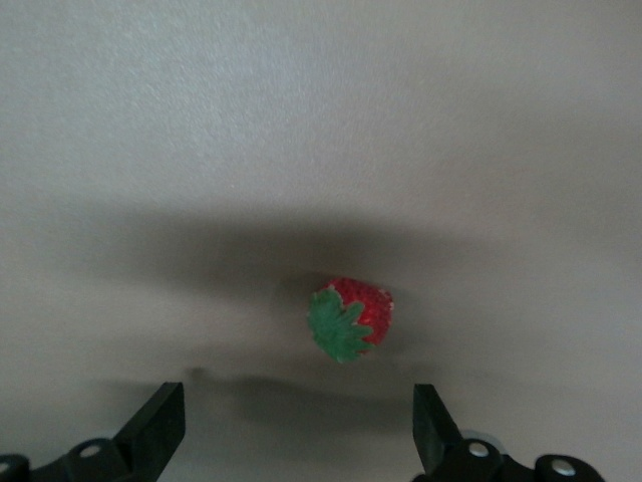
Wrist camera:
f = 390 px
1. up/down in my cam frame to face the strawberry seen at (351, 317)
Up.
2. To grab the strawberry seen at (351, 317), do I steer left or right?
Right.
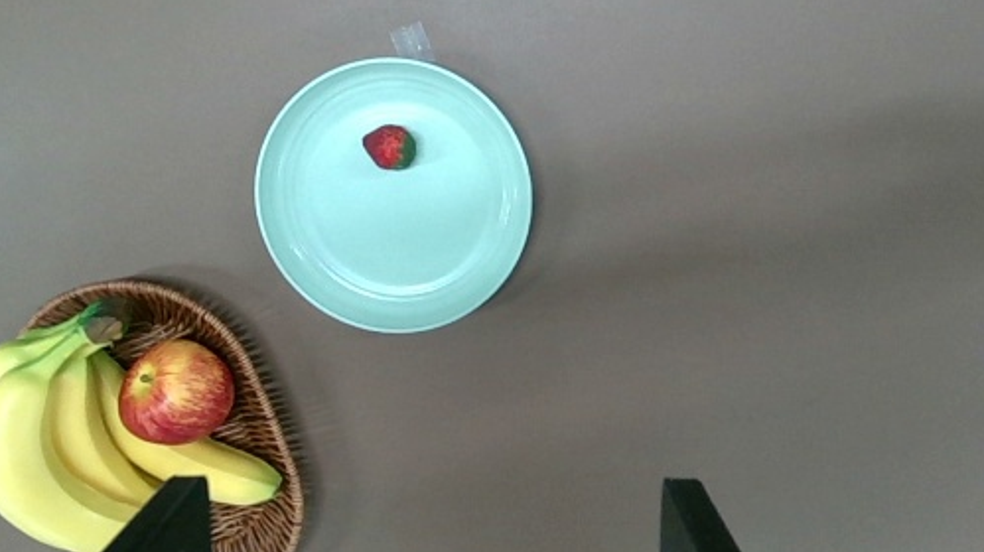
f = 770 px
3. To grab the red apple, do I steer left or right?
Left.
